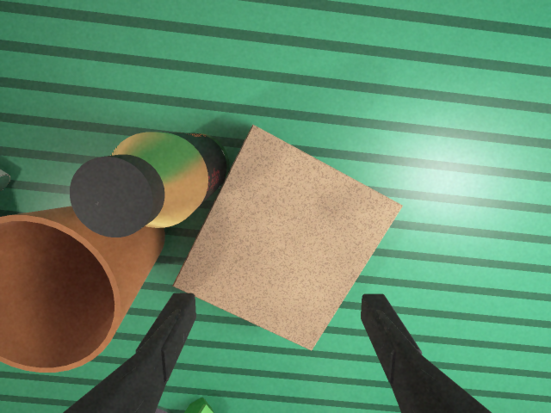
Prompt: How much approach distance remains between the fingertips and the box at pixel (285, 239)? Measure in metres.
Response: Something like 0.078 metres.

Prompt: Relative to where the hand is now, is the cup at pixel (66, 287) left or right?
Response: For the cup at pixel (66, 287), it's left.

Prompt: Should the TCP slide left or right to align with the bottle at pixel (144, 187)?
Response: That's left.

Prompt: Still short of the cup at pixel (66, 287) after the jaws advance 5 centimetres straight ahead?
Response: Yes

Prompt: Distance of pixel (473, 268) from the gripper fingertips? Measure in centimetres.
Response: Approximately 21.6 centimetres.

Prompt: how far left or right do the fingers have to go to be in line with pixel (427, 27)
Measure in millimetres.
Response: Approximately 108 millimetres right.

